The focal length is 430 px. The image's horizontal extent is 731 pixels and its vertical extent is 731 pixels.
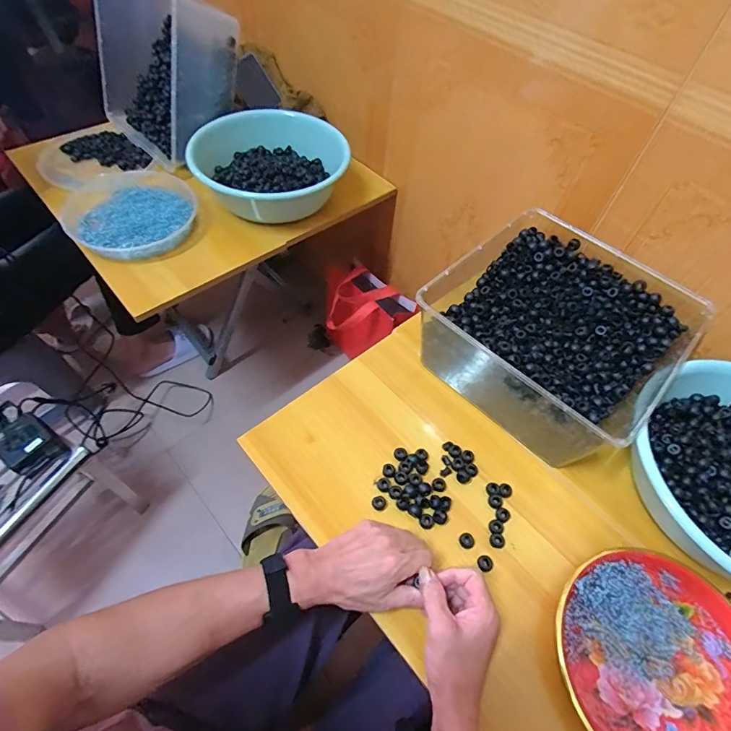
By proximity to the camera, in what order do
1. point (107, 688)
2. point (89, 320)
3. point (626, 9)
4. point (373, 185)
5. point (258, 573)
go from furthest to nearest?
1. point (89, 320)
2. point (373, 185)
3. point (626, 9)
4. point (258, 573)
5. point (107, 688)

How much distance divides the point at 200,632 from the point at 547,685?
1.177 ft

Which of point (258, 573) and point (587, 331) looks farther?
point (587, 331)

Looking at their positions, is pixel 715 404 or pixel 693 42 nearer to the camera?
pixel 693 42

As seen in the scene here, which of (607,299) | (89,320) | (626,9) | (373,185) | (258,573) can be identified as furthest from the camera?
(89,320)

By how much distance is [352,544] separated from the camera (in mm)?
470

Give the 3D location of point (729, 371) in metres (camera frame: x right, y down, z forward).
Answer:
(0.491, 0.008, 0.576)

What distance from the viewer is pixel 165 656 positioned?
37.2 cm

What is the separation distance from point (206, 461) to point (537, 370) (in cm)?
80.9

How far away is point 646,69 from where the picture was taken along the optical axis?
1.703ft

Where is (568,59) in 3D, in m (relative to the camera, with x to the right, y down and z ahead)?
(0.276, -0.415, 0.579)

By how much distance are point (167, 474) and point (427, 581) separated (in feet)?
2.571

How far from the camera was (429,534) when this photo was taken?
1.724 ft

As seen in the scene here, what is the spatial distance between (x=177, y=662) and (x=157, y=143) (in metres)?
0.941

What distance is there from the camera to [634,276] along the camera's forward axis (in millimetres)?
617

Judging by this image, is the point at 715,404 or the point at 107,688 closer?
the point at 107,688

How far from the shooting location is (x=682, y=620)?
479 mm

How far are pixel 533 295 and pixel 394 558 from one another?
434 millimetres

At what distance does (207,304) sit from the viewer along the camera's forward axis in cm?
123.9

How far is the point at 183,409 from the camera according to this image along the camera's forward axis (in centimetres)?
108.7

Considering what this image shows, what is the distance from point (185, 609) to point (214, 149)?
0.800 meters

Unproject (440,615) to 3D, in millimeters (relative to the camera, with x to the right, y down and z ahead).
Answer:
(73, 242, 414)

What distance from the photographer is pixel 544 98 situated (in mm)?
629
